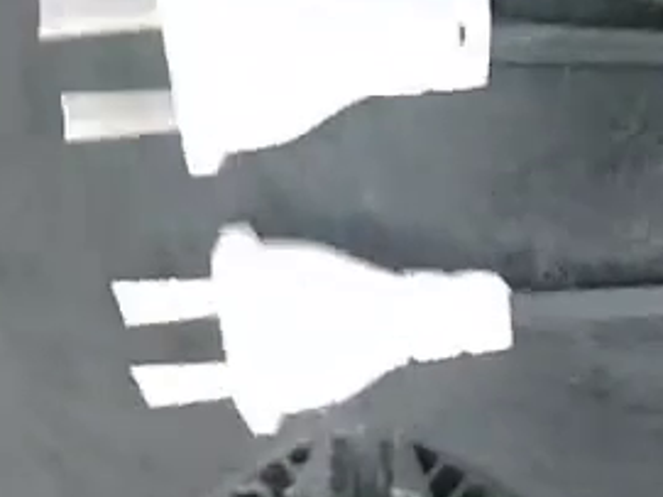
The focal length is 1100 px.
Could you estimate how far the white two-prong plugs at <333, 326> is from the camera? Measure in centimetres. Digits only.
15.7

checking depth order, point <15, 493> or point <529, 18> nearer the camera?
point <529, 18>

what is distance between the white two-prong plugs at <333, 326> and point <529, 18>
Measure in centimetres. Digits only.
5.0

